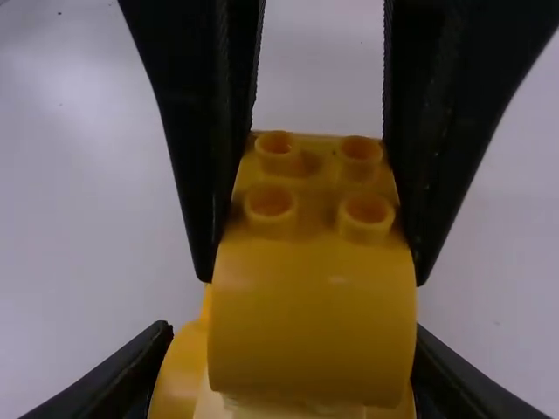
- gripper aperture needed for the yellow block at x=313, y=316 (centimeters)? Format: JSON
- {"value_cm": 3.1}
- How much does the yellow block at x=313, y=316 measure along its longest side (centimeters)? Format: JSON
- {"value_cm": 5.0}
